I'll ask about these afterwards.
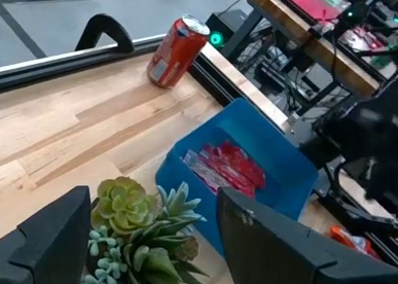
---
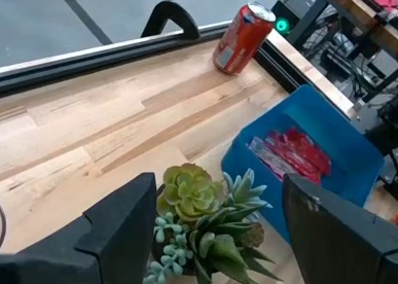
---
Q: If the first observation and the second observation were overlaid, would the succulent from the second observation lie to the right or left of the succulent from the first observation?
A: Right.
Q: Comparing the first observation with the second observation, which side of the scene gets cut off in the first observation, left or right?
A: Left.
